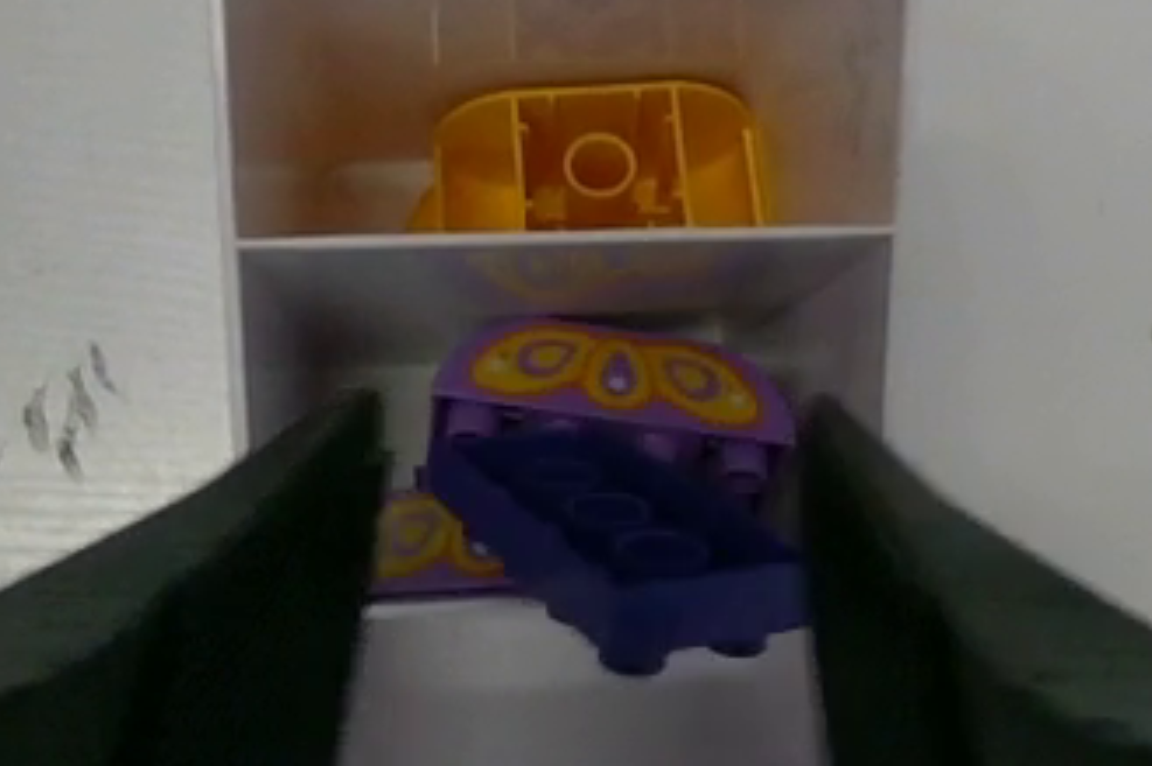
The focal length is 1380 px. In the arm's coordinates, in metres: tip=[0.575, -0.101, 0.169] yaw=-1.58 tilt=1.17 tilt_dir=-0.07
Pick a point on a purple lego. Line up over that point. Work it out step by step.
Purple lego: pixel (600, 501)
Spot straight below the gripper: (549, 466)
Gap right in the picture ≈ 0.007 m
Gap up in the picture ≈ -0.006 m
Picture right, in the arm's axes = (cos(yaw), sin(yaw)) = (cos(-1.58), sin(-1.58)) = (-0.009, -1.000)
Picture up, in the arm's axes = (-sin(yaw), cos(yaw)) = (1.000, -0.009)
Move = gap right · picture right + gap up · picture up = 0.007 · (-0.009, -1.000) + (-0.006) · (1.000, -0.009) = (-0.006, -0.007) m
Target = tip + move = (0.575, -0.101) + (-0.006, -0.007) = (0.569, -0.108) m
Length of the move = √((-0.006)² + (-0.007)²) = 0.009 m
Lined up already (within 0.02 m)? 0.009 < 0.02, so yes
